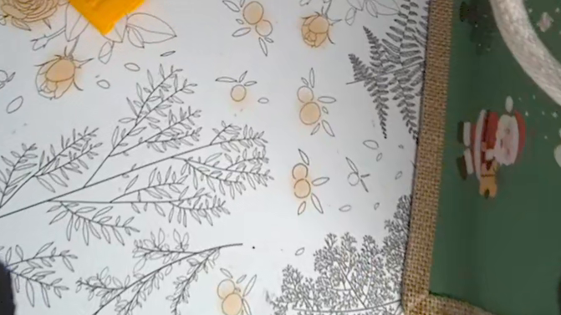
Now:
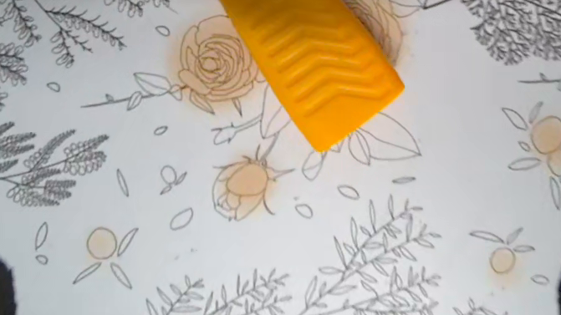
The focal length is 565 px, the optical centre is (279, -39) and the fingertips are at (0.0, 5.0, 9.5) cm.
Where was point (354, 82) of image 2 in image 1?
out of view
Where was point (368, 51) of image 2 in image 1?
out of view
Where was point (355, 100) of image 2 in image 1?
out of view
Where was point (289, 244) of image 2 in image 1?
[95, 108]
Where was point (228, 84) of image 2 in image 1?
[39, 10]
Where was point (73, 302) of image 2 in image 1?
out of view
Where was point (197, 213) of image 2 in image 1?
[26, 98]
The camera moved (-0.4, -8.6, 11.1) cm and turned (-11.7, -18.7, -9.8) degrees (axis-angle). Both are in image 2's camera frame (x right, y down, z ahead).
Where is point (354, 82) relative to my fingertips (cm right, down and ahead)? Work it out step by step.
Same point in image 1: out of view, so can't triangulate
Estimated depth ≈ 17.0 cm
Right of the camera ≈ 2.2 cm
Down from the camera ≈ 3.4 cm
Offset = (right, down, depth) − fingertips = (2.2, 3.4, 17.0) − (0.0, 5.0, 9.5) = (2.2, -1.6, 7.5) cm
Would closing now pinch that exact spot? no
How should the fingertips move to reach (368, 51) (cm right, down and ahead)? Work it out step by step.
Same point in image 1: out of view, so can't triangulate
Estimated depth ≈ 17.3 cm
Right of the camera ≈ 2.7 cm
Down from the camera ≈ 2.6 cm
Offset = (right, down, depth) − fingertips = (2.7, 2.6, 17.3) − (0.0, 5.0, 9.5) = (2.7, -2.4, 7.8) cm
Would closing now pinch that exact spot? no
